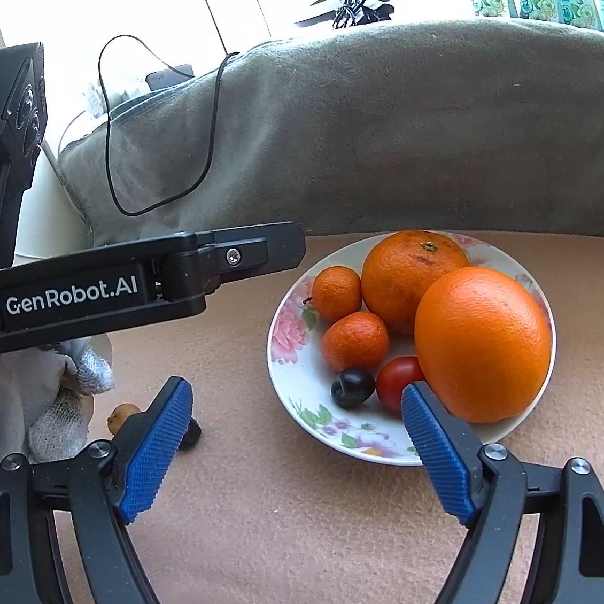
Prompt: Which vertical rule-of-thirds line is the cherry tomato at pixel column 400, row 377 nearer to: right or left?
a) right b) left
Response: a) right

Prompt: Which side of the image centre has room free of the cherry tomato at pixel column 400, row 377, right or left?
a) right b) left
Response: b) left

